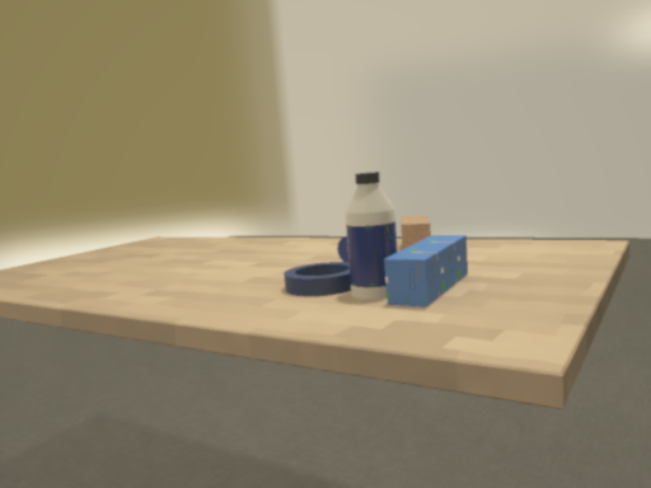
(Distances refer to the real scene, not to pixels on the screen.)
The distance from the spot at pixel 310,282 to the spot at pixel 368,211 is 125 millimetres.
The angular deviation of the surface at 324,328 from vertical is 90 deg.
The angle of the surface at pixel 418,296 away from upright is 0 deg.
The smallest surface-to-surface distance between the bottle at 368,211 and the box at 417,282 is 5 millimetres.
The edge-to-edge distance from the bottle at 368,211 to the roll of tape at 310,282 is 6 millimetres.
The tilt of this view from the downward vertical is 81 deg.
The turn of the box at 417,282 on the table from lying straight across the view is 60 deg.
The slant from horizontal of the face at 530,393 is 90 deg.
